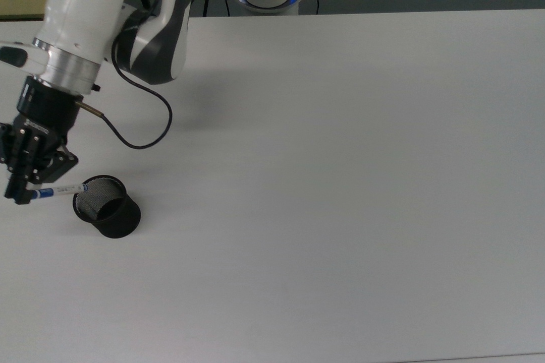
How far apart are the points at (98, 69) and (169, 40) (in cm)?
11.0
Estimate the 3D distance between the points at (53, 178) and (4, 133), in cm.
9.3
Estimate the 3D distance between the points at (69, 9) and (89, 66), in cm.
7.4
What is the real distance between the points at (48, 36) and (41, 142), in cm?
14.4
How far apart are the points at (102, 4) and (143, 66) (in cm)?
11.1
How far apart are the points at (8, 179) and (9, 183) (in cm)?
1.0
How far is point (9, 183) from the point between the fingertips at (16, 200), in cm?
2.7
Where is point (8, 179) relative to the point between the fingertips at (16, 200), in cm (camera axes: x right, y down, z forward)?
-0.8, -3.1, -0.6
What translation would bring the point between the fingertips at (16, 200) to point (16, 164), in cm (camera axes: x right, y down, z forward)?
1.1, -5.1, -1.6
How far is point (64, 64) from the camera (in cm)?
59.2
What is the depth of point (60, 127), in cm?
62.1
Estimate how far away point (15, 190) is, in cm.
65.1
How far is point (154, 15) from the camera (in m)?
0.69
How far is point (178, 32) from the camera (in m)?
0.69
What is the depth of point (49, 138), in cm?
62.4
